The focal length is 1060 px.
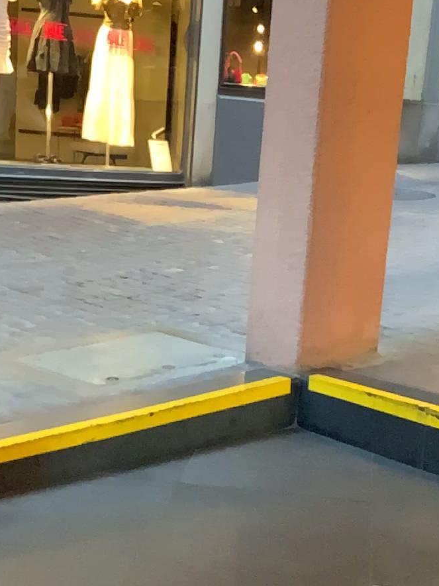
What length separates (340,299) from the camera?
13.2 feet

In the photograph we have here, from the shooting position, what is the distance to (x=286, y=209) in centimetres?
398

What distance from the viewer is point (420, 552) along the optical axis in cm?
281

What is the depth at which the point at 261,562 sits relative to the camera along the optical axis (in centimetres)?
269

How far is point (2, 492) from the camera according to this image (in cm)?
302

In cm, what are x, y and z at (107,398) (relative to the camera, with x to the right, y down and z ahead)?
(-38, 36, 360)

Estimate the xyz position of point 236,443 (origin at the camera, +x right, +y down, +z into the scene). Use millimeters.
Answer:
(59, 515, 3630)

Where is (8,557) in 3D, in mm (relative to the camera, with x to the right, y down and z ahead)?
(-523, 655, 2622)

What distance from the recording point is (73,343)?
14.0 feet

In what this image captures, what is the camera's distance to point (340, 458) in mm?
3575

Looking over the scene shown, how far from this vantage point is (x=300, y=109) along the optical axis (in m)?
3.87

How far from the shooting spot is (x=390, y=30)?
151 inches
